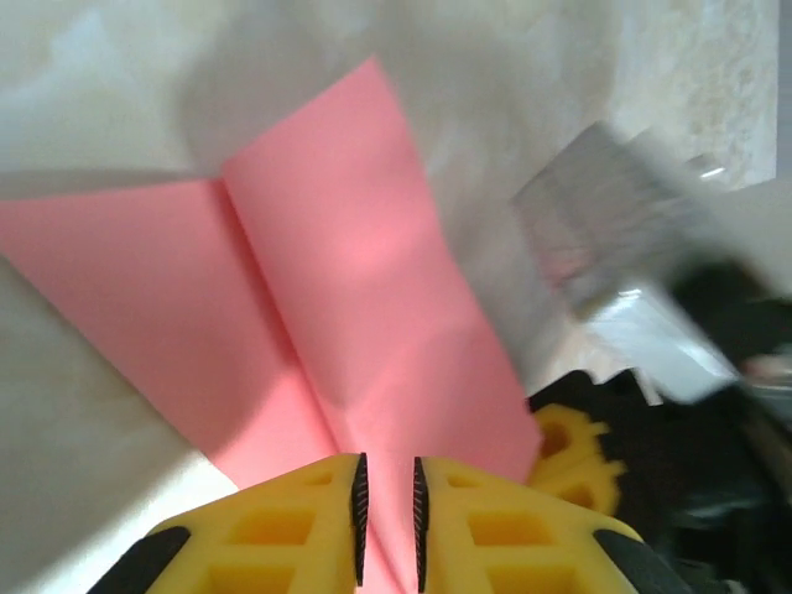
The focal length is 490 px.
- What side-to-side motion aligns the claw with the thin pink-red paper sheet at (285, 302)? (in centimeters) Answer in JSON. Positive means right.
- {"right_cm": -2.4}
- How much reach is still needed along the approach axis to get level with the thin pink-red paper sheet? (in centimeters) Answer in JSON.
- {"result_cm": 2.7}
- My hand camera: how far up or down to the thin pink-red paper sheet from my aim? (in centimeters) Answer in JSON. Use signs: + is up.
- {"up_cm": 2.5}
